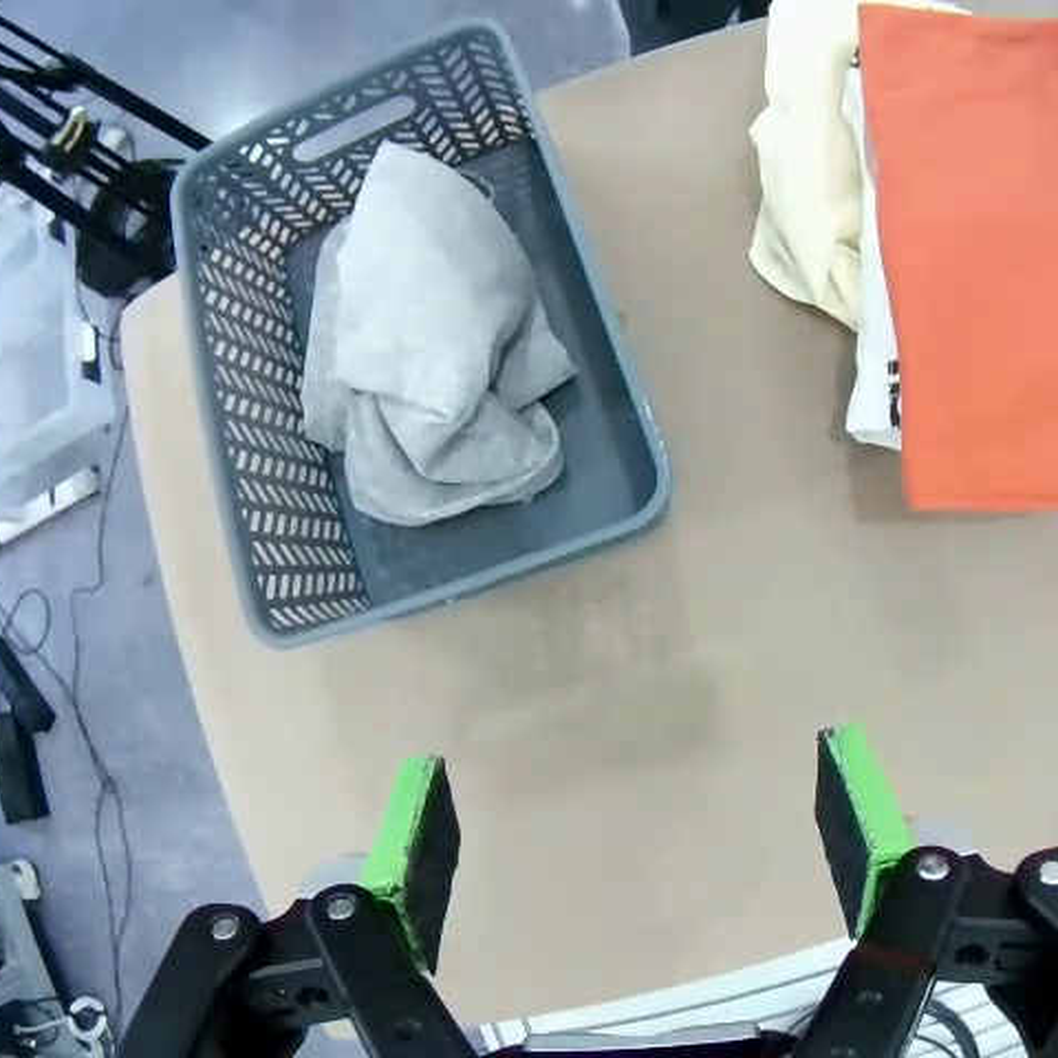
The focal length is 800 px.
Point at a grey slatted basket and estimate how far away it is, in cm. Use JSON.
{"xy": [325, 571], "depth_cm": 45.6}
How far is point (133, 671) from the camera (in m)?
1.520
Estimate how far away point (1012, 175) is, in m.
0.346
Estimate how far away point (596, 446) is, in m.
0.477
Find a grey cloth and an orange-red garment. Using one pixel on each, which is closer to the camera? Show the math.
Grey cloth: pixel (433, 362), depth: about 38.6 cm
Orange-red garment: pixel (1021, 170), depth: about 34.4 cm
Comparison: 34.4 < 38.6
Answer: orange-red garment
